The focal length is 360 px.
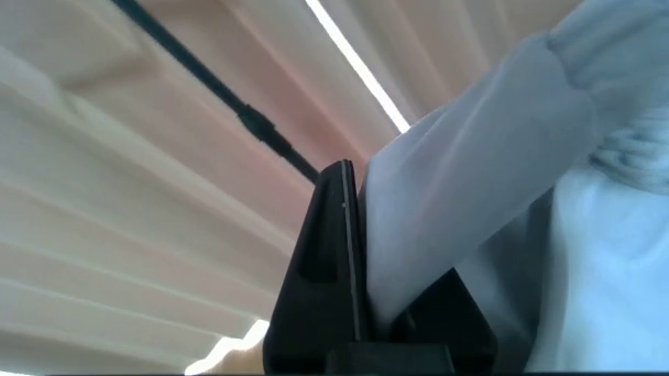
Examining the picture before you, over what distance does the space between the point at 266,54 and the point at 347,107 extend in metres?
0.194

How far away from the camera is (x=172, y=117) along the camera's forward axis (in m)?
0.628

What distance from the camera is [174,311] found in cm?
103.0

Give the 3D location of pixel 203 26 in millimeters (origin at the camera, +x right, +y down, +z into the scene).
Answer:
(-201, -246, 538)

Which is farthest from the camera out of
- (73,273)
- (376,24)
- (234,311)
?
(234,311)

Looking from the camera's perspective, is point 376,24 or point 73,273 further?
point 73,273

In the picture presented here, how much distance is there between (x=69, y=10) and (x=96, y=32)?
0.122ft

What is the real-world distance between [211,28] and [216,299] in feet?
2.592

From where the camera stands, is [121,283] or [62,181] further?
[121,283]

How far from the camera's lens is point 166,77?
22.70 inches

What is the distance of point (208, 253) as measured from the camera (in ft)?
2.970

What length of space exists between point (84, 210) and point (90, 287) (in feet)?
0.892

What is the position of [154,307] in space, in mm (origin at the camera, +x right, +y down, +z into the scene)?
(-507, 337, 989)

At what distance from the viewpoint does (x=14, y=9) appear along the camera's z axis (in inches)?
18.20

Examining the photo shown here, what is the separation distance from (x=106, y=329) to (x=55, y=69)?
78.9cm

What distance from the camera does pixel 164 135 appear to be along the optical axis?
646 mm

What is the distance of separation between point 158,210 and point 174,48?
0.450 meters

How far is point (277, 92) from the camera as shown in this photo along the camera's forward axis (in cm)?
64.9

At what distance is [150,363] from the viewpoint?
47.11 inches

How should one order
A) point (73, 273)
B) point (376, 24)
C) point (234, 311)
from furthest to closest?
point (234, 311) → point (73, 273) → point (376, 24)

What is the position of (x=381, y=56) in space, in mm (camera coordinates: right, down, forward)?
(83, -236, 638)

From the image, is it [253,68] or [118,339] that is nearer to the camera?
[253,68]

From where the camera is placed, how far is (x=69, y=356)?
1033 millimetres
